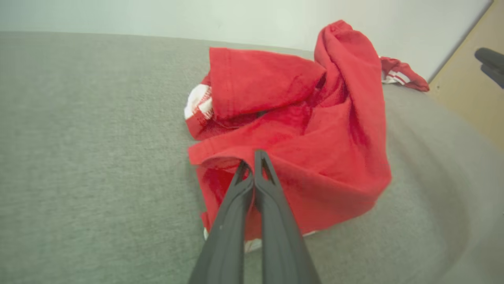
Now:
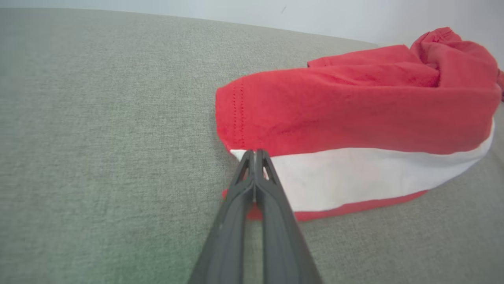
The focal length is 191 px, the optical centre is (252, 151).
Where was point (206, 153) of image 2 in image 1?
[87, 147]
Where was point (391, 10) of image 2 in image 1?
[318, 19]
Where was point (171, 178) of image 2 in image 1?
[47, 170]
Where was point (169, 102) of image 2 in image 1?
[60, 107]
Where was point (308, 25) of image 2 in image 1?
[244, 36]
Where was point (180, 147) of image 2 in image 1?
[62, 144]
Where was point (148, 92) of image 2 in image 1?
[42, 100]
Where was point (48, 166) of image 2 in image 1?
out of view
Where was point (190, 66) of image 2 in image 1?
[92, 75]
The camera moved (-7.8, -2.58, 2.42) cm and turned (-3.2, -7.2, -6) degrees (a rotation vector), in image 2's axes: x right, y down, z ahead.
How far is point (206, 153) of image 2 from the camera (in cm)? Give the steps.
In image 1: (87, 147)
Lens distortion: too large to triangulate
Depth by eye ≈ 13.8 cm
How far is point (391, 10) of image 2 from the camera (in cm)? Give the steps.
In image 1: (318, 19)
Lens distortion: too large to triangulate
Depth by eye ≈ 57.0 cm
